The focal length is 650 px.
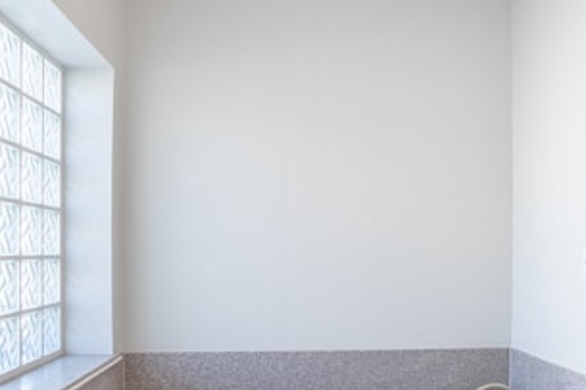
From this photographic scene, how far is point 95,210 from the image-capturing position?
2649 millimetres

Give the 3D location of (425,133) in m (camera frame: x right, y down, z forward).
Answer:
(0.57, -0.26, 2.77)

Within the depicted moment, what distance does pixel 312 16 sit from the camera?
2.82m

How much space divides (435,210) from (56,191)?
1.50 metres

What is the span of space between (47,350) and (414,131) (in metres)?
1.67

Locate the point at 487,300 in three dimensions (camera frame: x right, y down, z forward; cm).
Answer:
(84, 46, 271)

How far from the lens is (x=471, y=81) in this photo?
2.78 m

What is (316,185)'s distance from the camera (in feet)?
9.07

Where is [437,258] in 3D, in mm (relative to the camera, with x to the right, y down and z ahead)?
(623, 274, 2729)

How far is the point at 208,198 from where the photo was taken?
9.10ft

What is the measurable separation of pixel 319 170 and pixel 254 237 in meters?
0.39

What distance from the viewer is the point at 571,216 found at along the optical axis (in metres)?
2.15

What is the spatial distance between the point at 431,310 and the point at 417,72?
3.35ft

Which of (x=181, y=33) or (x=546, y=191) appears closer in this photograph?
(x=546, y=191)

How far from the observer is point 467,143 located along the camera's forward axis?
2762mm

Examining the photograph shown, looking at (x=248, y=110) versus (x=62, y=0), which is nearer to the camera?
(x=62, y=0)

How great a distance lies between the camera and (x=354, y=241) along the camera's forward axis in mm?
2746

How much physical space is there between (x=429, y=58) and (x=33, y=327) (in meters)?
1.86

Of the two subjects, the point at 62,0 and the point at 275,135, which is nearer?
the point at 62,0

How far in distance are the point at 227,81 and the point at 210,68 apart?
0.29ft

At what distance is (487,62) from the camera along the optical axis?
9.15 feet
